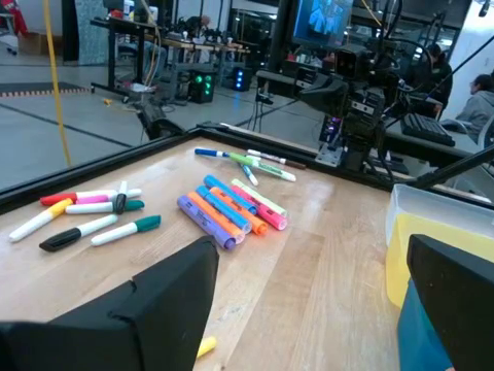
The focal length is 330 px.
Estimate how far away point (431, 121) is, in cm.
123.2
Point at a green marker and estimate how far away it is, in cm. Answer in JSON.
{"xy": [248, 161], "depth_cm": 66.9}
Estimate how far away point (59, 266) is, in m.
0.323
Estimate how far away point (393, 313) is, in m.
0.365
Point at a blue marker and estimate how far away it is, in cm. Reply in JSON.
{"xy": [230, 212], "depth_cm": 44.8}
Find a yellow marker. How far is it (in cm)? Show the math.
Location: (48, 214)
Endpoints: (10, 239), (71, 200)
Span in pixels = sqrt((71 - 10)^2 + (239 - 200)^2) = 72 px
Actual span: about 7.9 cm
Depth = focal length * actual span / span in pixels = 330 * 7.9 / 72 = 36.2 cm
